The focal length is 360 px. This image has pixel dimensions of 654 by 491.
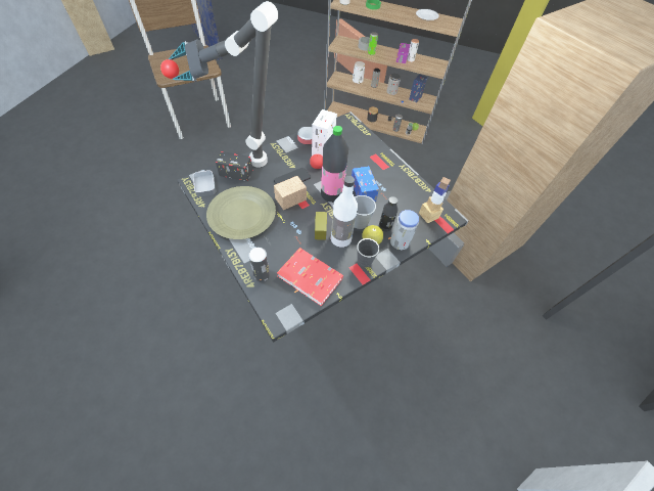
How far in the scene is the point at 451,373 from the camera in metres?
1.89

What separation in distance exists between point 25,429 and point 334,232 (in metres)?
1.74

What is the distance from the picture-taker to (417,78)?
259.5 cm

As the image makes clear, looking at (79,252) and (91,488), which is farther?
(79,252)

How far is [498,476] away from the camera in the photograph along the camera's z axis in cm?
164.4

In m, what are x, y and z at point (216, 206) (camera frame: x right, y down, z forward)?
(-0.413, -0.147, 1.335)

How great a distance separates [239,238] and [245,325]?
0.88 meters

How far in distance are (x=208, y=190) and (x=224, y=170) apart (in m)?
0.11

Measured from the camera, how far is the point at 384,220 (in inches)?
50.26

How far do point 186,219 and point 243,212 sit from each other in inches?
47.23

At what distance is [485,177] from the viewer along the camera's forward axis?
174.3cm

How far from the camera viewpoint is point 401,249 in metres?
1.27

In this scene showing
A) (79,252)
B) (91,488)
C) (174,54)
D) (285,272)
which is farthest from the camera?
(79,252)

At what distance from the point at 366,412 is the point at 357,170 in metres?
1.18

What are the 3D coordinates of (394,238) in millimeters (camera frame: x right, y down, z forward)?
(236, -23, 1245)

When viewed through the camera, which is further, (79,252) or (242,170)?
(79,252)

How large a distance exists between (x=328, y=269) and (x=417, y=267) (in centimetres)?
118.8

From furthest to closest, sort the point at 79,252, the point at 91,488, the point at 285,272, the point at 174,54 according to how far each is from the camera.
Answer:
the point at 79,252 → the point at 91,488 → the point at 174,54 → the point at 285,272

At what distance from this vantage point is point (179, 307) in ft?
6.64

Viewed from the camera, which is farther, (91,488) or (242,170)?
(91,488)

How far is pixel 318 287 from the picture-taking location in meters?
1.16

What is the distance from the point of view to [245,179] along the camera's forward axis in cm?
142.2

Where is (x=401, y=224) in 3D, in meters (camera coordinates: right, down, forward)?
(0.244, -0.069, 1.179)
